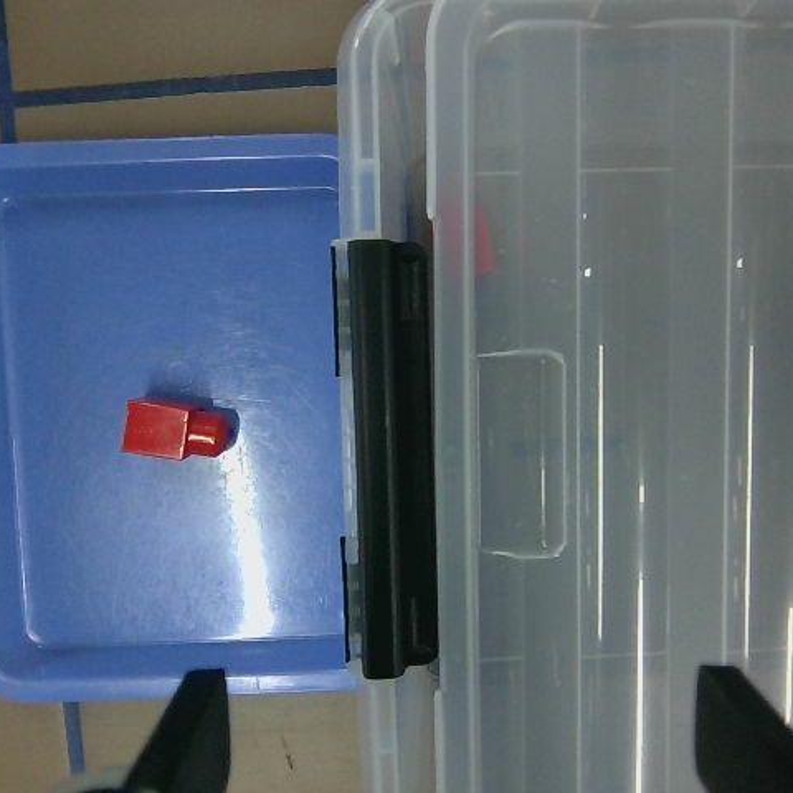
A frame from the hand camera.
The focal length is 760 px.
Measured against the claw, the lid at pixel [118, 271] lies left.
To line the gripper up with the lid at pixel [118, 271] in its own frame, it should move 19.1 centimeters to the left and 10.3 centimeters up.
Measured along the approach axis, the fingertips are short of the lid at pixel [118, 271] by 32.5 centimeters.
